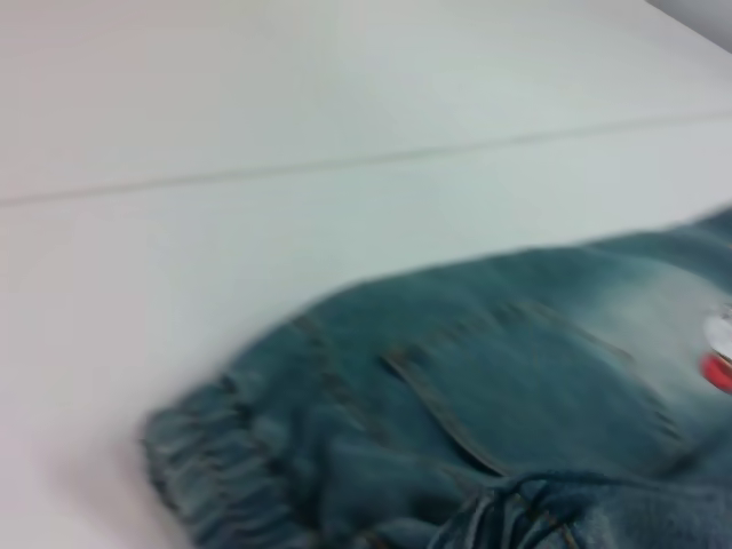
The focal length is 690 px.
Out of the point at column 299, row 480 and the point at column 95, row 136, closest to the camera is the point at column 299, row 480.
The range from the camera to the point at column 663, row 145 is 627 mm.
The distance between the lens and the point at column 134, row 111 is 452 mm.
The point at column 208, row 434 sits 283 mm from the camera.
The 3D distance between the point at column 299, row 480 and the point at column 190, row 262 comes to 138 mm.
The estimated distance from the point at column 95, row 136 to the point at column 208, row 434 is 225 mm.
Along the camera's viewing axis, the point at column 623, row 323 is 414 mm out.
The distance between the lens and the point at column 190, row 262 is 363 mm.
